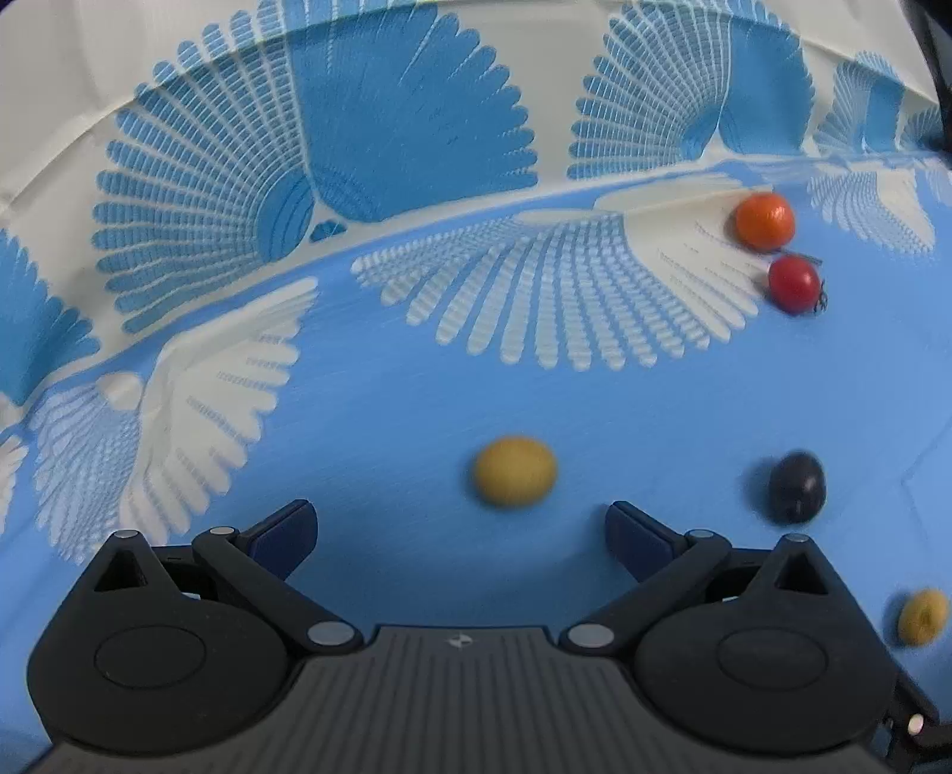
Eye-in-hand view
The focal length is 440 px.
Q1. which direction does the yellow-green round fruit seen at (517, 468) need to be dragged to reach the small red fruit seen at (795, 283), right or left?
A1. Right.

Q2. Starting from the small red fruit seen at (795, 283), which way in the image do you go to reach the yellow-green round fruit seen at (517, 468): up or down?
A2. Down.

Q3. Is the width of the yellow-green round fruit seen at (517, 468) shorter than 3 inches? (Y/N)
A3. Y.

